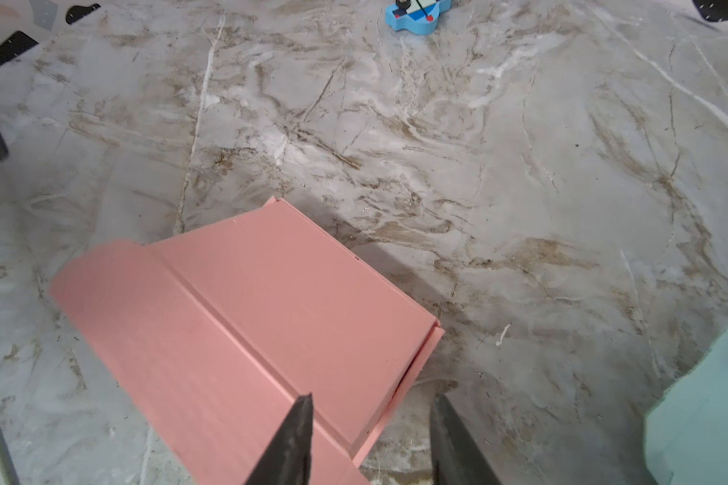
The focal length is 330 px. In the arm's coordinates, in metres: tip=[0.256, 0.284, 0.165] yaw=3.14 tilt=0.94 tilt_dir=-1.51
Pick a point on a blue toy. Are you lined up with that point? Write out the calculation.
Blue toy: pixel (415, 13)
Spot straight below the gripper: (378, 410)
Gap right in the image ≈ 0.044 m
Gap up in the image ≈ 0.363 m
Image right, in the arm's axes = (cos(yaw), sin(yaw)) = (cos(3.14), sin(3.14)) = (-1.000, 0.002)
Image up, in the arm's axes = (-sin(yaw), cos(yaw)) = (-0.002, -1.000)
Move = gap right × image right + gap up × image up = 0.044 × (-1.000, 0.002) + 0.363 × (-0.002, -1.000) = (-0.045, -0.363) m
Goal = tip + move = (0.256, 0.284) + (-0.045, -0.363) = (0.211, -0.079) m
Distance to move = √((-0.045)² + (-0.363)²) = 0.366 m
Lined up (within 0.02 m)? 0.366 ≥ 0.02, so no
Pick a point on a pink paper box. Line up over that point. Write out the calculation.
Pink paper box: pixel (231, 318)
Spot straight below the gripper: (378, 410)
Gap right in the image ≈ -0.069 m
Gap up in the image ≈ 0.037 m
Image right, in the arm's axes = (cos(yaw), sin(yaw)) = (cos(3.14), sin(3.14)) = (-1.000, 0.002)
Image up, in the arm's axes = (-sin(yaw), cos(yaw)) = (-0.002, -1.000)
Move = gap right × image right + gap up × image up = -0.069 × (-1.000, 0.002) + 0.037 × (-0.002, -1.000) = (0.069, -0.037) m
Goal = tip + move = (0.256, 0.284) + (0.069, -0.037) = (0.325, 0.247) m
Distance to move = √(0.069² + (-0.037)²) = 0.078 m
Lined up already (within 0.02 m)? 0.078 ≥ 0.02, so no
